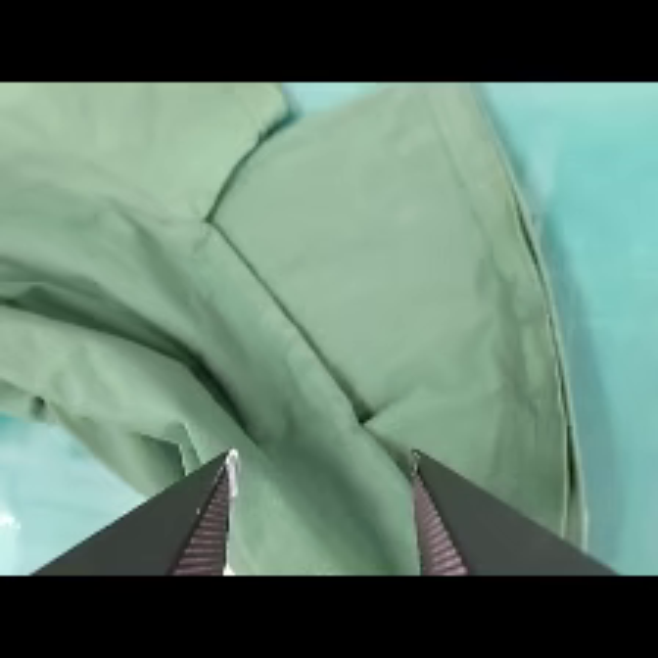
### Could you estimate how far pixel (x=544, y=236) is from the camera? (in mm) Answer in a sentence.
It's roughly 318 millimetres from the lens.

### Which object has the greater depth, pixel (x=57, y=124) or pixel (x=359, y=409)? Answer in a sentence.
Pixel (x=57, y=124) is further away.

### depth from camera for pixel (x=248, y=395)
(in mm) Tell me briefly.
Close to 352 millimetres.

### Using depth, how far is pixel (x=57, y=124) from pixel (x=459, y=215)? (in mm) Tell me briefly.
Looks like 241 millimetres.

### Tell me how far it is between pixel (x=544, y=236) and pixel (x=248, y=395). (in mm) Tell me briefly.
Best guess: 165 millimetres.

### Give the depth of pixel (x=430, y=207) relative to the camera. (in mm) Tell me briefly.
About 333 millimetres.

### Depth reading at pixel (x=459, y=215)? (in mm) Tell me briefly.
Approximately 329 millimetres.

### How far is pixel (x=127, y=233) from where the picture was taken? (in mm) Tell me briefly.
Approximately 378 millimetres.

